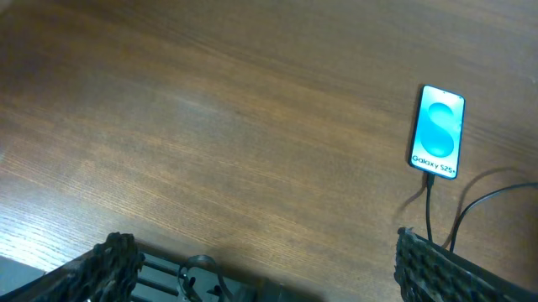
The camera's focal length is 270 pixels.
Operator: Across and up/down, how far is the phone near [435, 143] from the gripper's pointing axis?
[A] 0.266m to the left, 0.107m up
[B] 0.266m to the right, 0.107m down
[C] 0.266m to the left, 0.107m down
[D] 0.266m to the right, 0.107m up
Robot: B
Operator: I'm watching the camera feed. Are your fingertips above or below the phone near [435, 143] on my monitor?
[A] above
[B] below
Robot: B
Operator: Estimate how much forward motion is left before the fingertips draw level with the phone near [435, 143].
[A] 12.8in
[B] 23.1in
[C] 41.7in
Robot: A
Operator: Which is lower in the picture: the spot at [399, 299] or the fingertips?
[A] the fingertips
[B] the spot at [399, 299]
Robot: B
